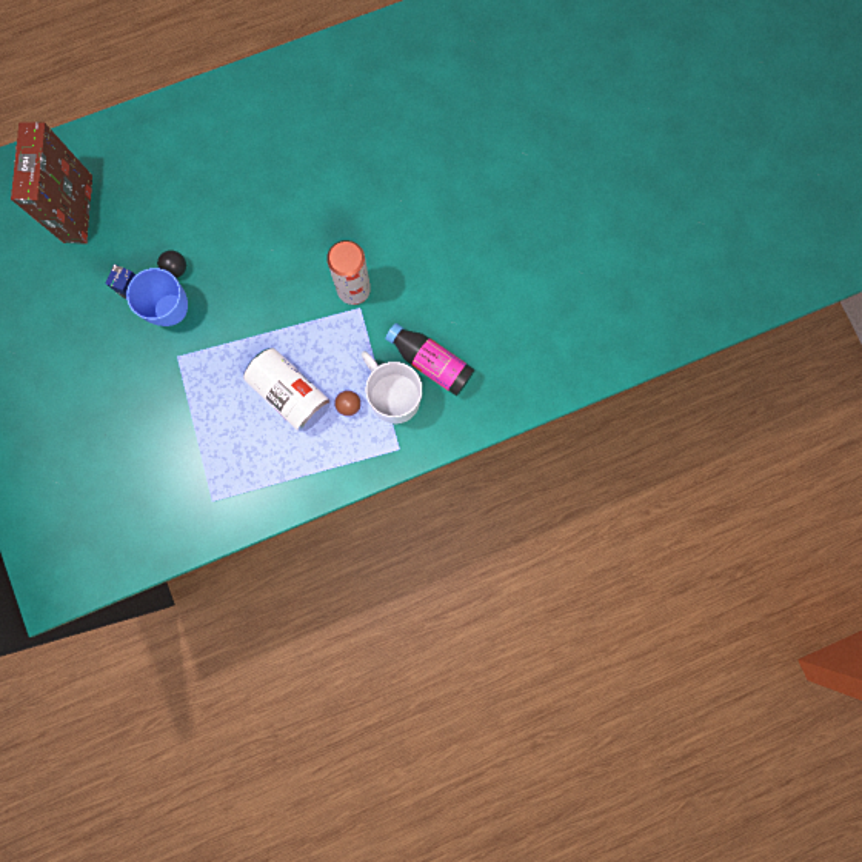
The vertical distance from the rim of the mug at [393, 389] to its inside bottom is 67 mm.
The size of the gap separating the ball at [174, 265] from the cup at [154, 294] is 12 mm.
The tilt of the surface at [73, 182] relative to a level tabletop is 90°.
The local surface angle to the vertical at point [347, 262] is 89°.
